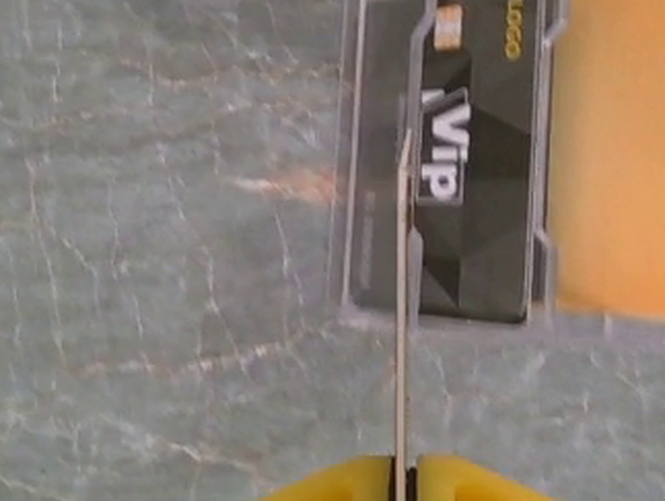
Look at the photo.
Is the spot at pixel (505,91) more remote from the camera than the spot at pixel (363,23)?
no
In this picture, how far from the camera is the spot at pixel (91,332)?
Approximately 23.8 centimeters.
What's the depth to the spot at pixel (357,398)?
Somewhere near 24.2 centimeters.
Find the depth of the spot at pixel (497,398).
Close to 24.4 centimeters.
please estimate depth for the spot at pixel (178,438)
About 24.0 centimeters from the camera.
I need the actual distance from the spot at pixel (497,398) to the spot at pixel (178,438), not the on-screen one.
Around 9.4 centimeters.
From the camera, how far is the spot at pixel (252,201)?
Approximately 24.0 centimeters.
